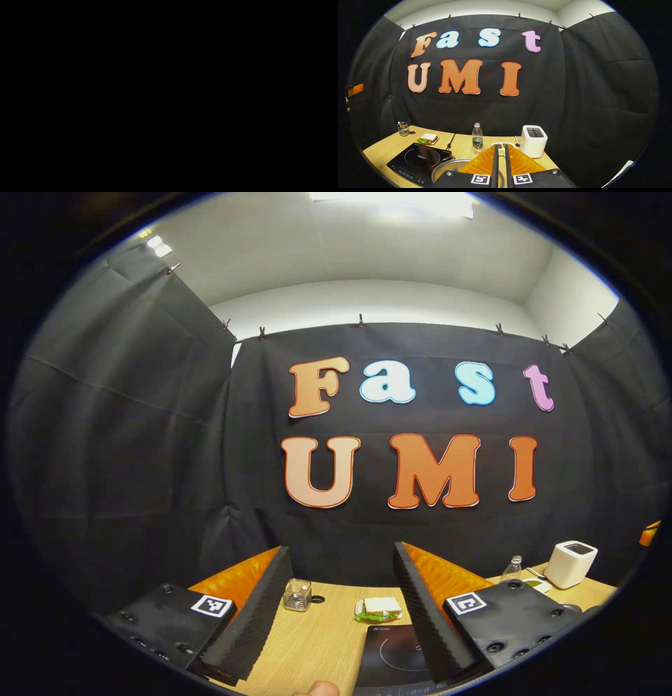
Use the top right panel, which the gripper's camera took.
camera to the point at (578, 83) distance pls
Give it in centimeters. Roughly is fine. 77 cm
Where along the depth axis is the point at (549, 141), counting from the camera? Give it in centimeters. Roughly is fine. 91 cm
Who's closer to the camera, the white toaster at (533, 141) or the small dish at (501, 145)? the white toaster
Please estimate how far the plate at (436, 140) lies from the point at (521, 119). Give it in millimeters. 735 mm
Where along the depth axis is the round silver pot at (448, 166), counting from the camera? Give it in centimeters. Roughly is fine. 30 cm
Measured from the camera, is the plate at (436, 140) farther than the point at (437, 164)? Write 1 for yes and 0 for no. 1
